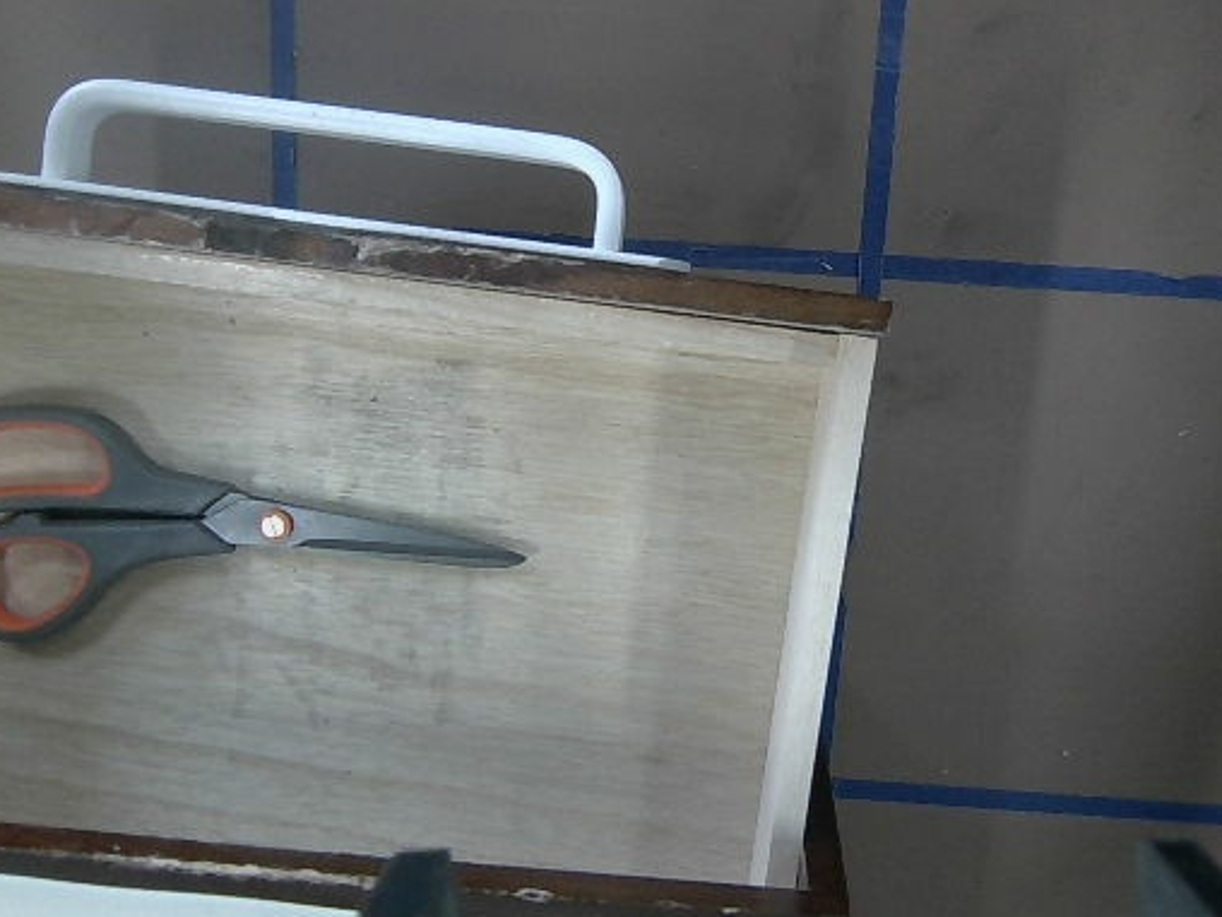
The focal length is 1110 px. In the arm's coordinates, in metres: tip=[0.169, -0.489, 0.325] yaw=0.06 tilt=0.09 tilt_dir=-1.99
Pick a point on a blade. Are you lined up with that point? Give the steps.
Blade: pixel (241, 518)
Where the gripper would land: (768, 528)
Offset right in the image ≈ -0.167 m
Offset up in the image ≈ 0.007 m
Image right, in the arm's axes = (cos(yaw), sin(yaw)) = (cos(0.06), sin(0.06)) = (0.998, 0.060)
Image up, in the arm's axes = (-sin(yaw), cos(yaw)) = (-0.060, 0.998)
Move = offset right × image right + offset up × image up = -0.167 × (0.998, 0.060) + 0.007 × (-0.060, 0.998) = (-0.167, -0.003) m
Target = tip + move = (0.169, -0.489) + (-0.167, -0.003) = (0.002, -0.492) m
Distance to move = √((-0.167)² + (-0.003)²) = 0.167 m
Lined up (within 0.02 m)? 0.167 ≥ 0.02, so no
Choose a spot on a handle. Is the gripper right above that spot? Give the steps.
Handle: pixel (37, 456)
Where the gripper would land: (768, 528)
Offset right in the image ≈ -0.231 m
Offset up in the image ≈ 0.028 m
Image right, in the arm's axes = (cos(yaw), sin(yaw)) = (cos(0.06), sin(0.06)) = (0.998, 0.060)
Image up, in the arm's axes = (-sin(yaw), cos(yaw)) = (-0.060, 0.998)
Move = offset right × image right + offset up × image up = -0.231 × (0.998, 0.060) + 0.028 × (-0.060, 0.998) = (-0.232, 0.014) m
Target = tip + move = (0.169, -0.489) + (-0.232, 0.014) = (-0.063, -0.475) m
Distance to move = √((-0.232)² + 0.014²) = 0.232 m
Lined up (within 0.02 m)? 0.232 ≥ 0.02, so no
